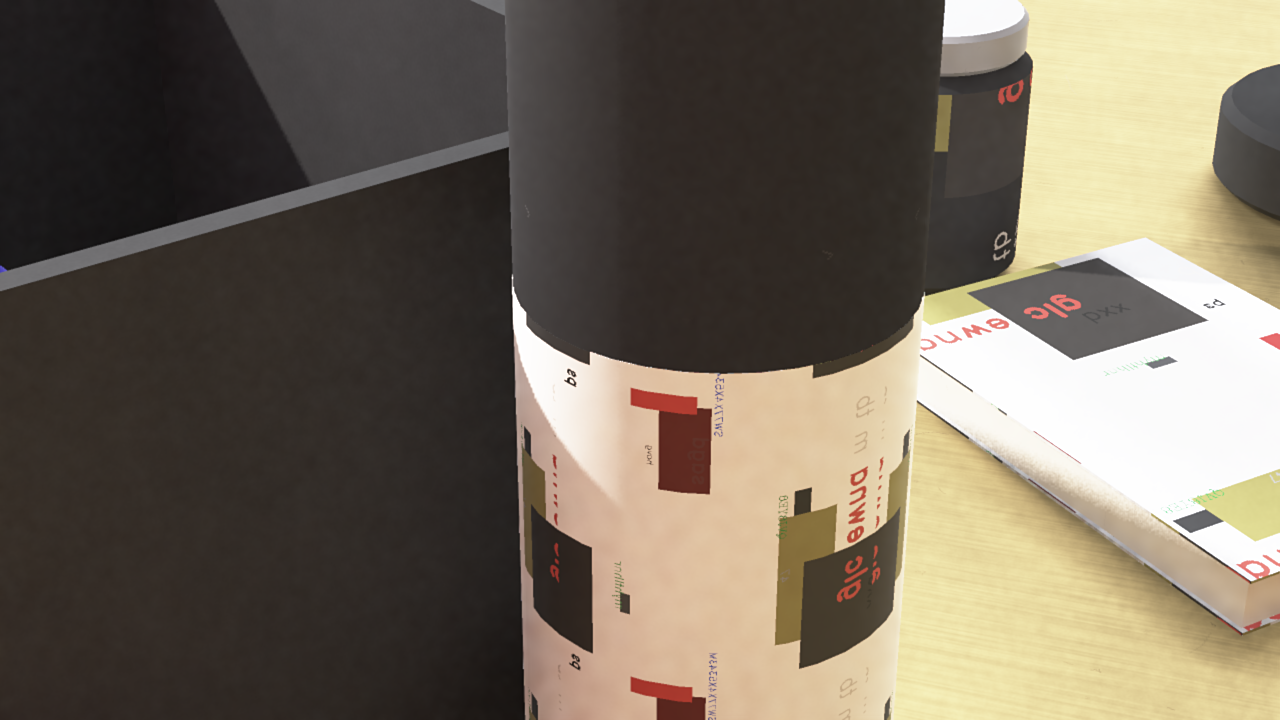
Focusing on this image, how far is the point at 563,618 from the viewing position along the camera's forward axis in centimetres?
45.6

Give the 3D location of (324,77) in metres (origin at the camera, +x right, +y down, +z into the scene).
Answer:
(-0.097, -0.087, 0.645)

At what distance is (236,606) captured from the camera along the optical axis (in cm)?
47.4

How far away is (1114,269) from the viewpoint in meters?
0.768

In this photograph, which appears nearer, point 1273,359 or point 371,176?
point 371,176

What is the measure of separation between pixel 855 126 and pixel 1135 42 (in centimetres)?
69.1

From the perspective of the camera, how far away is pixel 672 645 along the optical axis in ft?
1.450

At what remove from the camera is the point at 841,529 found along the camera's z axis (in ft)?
1.433

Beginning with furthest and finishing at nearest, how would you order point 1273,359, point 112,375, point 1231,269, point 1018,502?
1. point 1231,269
2. point 1273,359
3. point 1018,502
4. point 112,375

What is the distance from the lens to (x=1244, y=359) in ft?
2.316

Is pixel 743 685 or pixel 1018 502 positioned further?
pixel 1018 502

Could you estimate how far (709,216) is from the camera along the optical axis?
39.5 centimetres

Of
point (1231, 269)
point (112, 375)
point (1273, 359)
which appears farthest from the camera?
point (1231, 269)

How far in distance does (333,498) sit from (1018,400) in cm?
27.9

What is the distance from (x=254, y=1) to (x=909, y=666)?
11.54 inches

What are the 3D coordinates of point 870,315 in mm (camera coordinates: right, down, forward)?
(46, -9, 417)

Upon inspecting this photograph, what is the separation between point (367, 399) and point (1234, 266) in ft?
1.476

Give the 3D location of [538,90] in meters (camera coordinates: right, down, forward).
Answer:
(-0.020, -0.052, 0.403)

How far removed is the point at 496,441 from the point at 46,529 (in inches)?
4.50

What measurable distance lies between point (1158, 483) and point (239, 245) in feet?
1.041

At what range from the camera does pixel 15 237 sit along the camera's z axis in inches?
28.75

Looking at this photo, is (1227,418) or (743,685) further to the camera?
(1227,418)

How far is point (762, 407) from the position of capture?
1.359 feet
